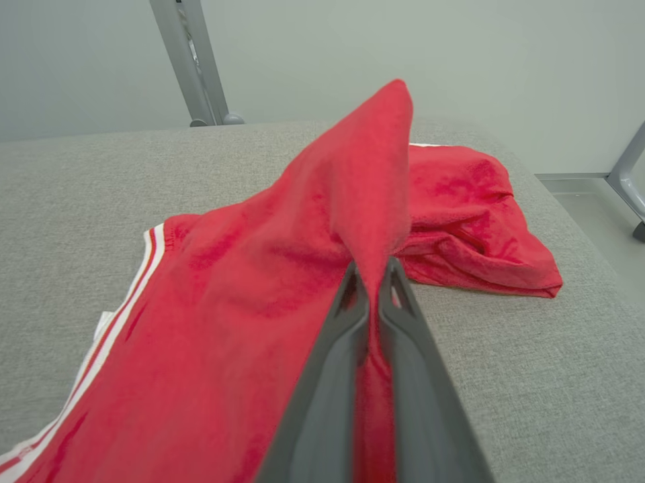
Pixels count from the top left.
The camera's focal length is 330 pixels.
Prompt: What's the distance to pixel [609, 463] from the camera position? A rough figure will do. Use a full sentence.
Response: From the lens, pixel [609, 463] is about 16 cm away.

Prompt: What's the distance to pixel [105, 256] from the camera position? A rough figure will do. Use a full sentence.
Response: From the lens, pixel [105, 256] is about 26 cm away.

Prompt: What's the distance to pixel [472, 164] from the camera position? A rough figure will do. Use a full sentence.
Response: From the lens, pixel [472, 164] is about 27 cm away.

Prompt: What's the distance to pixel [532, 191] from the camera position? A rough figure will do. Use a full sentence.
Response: From the lens, pixel [532, 191] is about 32 cm away.

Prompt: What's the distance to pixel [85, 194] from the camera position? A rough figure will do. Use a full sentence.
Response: From the lens, pixel [85, 194] is about 31 cm away.

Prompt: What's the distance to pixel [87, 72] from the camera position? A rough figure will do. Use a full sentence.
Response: From the lens, pixel [87, 72] is about 61 cm away.

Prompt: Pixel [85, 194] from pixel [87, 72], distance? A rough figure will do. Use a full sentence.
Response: A string stretched from pixel [85, 194] to pixel [87, 72] would measure 45 cm.

